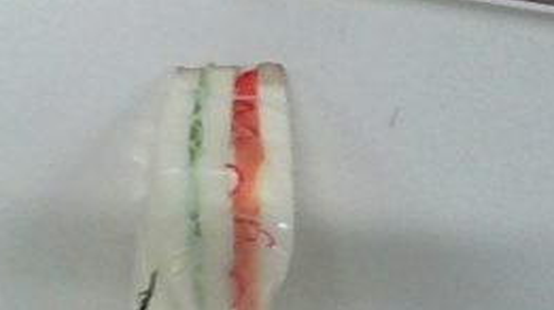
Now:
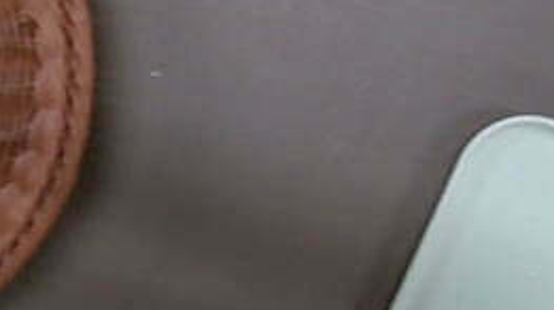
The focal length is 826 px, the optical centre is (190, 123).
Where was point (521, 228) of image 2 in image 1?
out of view
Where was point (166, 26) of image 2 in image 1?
out of view
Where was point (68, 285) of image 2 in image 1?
out of view
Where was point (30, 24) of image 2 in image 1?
out of view
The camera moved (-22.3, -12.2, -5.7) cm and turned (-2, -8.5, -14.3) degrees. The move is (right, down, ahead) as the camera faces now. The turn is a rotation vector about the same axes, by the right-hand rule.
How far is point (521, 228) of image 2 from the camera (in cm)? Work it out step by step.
Same point in image 1: out of view, so can't triangulate
Depth by eye ≈ 40.6 cm
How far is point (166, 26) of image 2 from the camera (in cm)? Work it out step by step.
Same point in image 1: out of view, so can't triangulate
Depth by eye ≈ 42.1 cm
